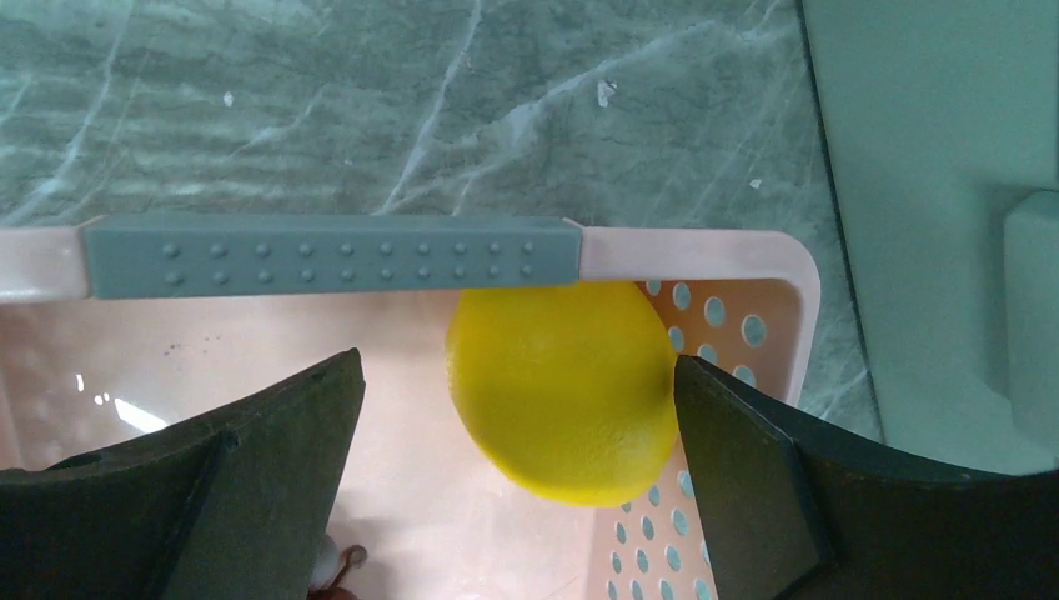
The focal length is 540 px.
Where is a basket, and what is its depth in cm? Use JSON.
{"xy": [115, 365], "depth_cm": 15.5}
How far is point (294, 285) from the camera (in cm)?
8.8
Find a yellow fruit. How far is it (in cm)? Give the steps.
Position in the image: (561, 350)
Endpoints: (453, 397), (671, 392)
Apparent size = √((671 - 453)² + (397 - 392)²) = 218 px
True size ≈ 5.8 cm
Distance = focal length · true size / apparent size = 540 · 5.8 / 218 = 14.4 cm
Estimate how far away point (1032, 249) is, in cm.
14.6
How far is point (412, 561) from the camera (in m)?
0.212
